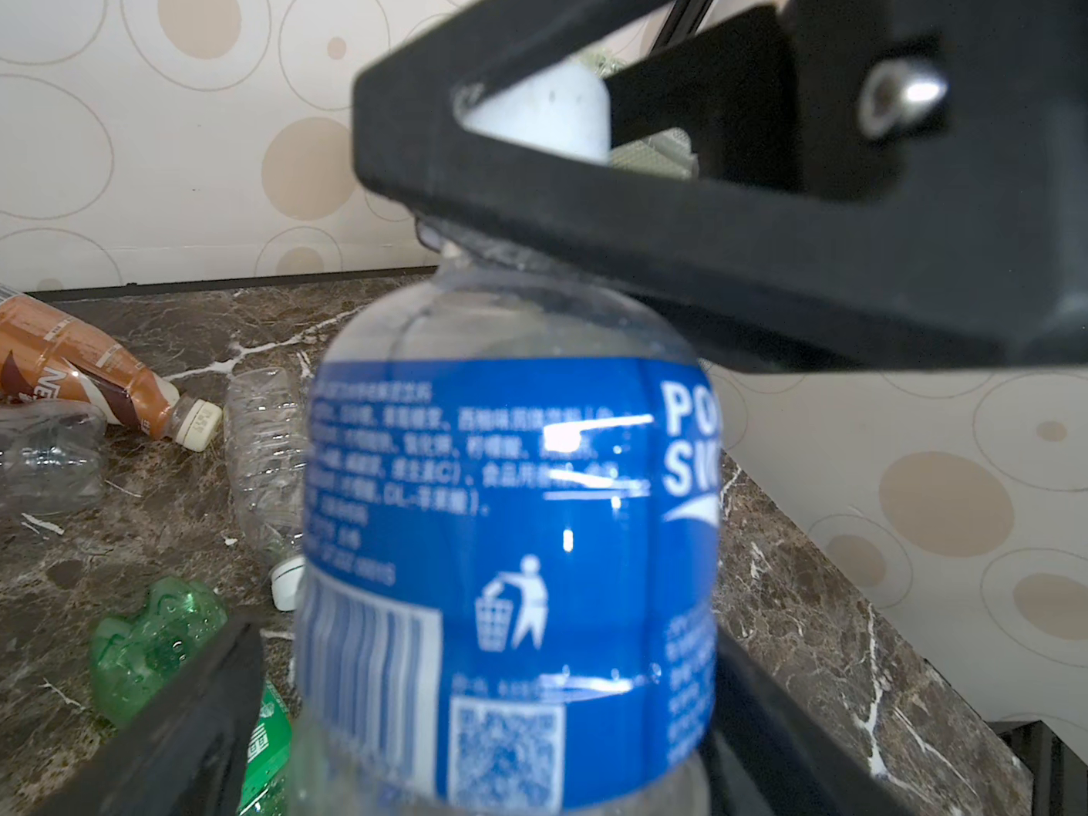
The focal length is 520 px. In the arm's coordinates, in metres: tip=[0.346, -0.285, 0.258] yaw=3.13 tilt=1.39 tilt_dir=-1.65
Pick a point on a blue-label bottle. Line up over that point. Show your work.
Blue-label bottle: pixel (505, 534)
Where the gripper would land: (465, 655)
Offset right in the image ≈ -0.014 m, ignoring height (the point only appears right of the landing spot because of the viewpoint)
Offset up in the image ≈ -0.009 m, ignoring height (the point only appears above the landing spot because of the viewpoint)
Image right, in the arm's axes = (cos(yaw), sin(yaw)) = (cos(3.13), sin(3.13)) = (-1.000, 0.012)
Image up, in the arm's axes = (-sin(yaw), cos(yaw)) = (-0.012, -1.000)
Move = offset right × image right + offset up × image up = -0.014 × (-1.000, 0.012) + (-0.009) × (-0.012, -1.000) = (0.014, 0.009) m
New position = tip + move = (0.346, -0.285) + (0.014, 0.009) = (0.360, -0.276) m
Length of the move = √(0.014² + 0.009²) = 0.017 m
Lined up already (within 0.02 m)? 0.017 < 0.02, so yes
